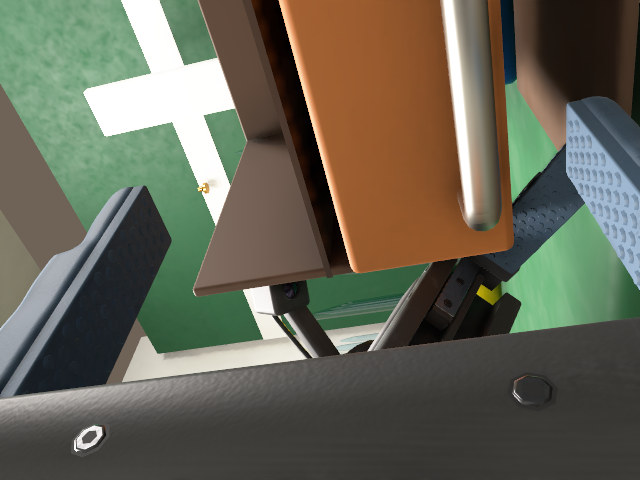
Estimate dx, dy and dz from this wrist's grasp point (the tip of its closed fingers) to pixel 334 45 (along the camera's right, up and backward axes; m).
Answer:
(-0.003, 0.047, -0.031)

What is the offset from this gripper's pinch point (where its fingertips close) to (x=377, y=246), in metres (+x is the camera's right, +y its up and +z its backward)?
(0.016, -0.019, -0.077)

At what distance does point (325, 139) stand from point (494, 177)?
6.2 centimetres

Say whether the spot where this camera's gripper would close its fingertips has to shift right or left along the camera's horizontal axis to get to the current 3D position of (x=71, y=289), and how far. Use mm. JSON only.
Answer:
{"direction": "left", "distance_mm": 61}

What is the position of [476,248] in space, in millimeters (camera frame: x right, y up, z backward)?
(63, -3, -227)

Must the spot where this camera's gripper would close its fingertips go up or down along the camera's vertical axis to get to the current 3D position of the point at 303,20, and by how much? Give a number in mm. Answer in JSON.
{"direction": "up", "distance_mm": 53}

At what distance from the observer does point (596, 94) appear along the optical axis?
23.9 centimetres

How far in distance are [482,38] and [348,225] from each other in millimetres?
94

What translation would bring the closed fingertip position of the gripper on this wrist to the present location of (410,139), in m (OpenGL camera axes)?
(0.024, 0.019, -0.049)

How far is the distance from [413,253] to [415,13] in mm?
94

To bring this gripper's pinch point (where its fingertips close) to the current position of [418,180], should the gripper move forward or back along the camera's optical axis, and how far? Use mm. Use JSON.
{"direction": "forward", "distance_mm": 59}

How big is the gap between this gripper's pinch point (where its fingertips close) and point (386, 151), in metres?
0.057

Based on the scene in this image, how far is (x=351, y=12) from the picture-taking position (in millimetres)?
177

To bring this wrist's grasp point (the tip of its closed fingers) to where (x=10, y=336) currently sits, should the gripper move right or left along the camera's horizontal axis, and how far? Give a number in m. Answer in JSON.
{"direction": "left", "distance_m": 0.069}

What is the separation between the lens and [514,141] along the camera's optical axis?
0.489m

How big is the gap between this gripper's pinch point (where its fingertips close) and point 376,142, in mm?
55

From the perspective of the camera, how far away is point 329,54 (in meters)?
0.185

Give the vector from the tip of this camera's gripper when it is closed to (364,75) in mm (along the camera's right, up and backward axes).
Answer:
(7, 38, -36)

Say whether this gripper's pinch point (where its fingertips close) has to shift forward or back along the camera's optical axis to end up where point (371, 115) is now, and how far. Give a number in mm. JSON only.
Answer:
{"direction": "forward", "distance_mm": 45}

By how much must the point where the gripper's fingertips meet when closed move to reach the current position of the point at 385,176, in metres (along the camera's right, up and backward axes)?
(0.017, 0.007, -0.058)
